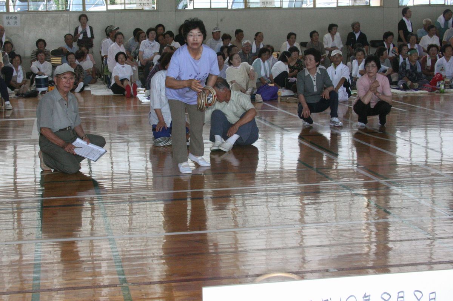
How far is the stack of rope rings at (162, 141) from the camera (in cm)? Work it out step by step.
Endpoints: (152, 142), (171, 141)
True span ~ 20.2 cm
Apparent span = sqrt((171 - 152)**2 + (142 - 141)**2) = 19 px
Focal length ~ 560 px
Depth = focal length * true span / apparent span = 560 * 20.2 / 19 = 595.4 cm
